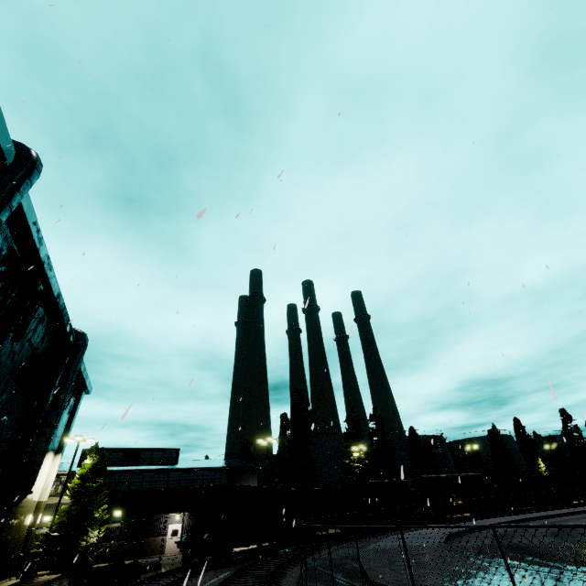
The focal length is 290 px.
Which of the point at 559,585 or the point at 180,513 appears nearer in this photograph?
the point at 559,585

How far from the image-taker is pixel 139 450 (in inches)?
1437

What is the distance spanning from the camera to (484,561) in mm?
12812

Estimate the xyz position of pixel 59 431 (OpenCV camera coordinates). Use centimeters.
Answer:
(-2287, 1361, 2875)

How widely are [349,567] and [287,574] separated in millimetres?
3922

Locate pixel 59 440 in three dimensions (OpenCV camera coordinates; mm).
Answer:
(-23238, 14746, 29219)

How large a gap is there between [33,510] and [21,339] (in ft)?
61.7

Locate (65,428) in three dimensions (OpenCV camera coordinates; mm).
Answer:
(-23224, 13878, 29906)

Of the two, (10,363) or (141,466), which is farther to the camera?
(141,466)

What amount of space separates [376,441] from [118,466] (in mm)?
37744

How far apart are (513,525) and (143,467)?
40.9 metres

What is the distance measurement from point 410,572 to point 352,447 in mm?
43945

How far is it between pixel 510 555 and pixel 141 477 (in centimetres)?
3404

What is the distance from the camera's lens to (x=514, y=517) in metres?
34.3

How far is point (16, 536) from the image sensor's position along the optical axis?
23.0 m

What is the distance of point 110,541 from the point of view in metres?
29.0

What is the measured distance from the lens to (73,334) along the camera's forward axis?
24281mm

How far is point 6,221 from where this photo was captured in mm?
14539

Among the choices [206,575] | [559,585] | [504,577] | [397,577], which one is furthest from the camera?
[206,575]

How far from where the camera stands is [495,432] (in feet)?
206

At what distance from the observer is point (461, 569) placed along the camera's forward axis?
472 inches

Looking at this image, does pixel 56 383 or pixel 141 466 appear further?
pixel 141 466

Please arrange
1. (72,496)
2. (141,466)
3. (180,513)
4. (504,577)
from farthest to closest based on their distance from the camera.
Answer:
(141,466), (180,513), (72,496), (504,577)
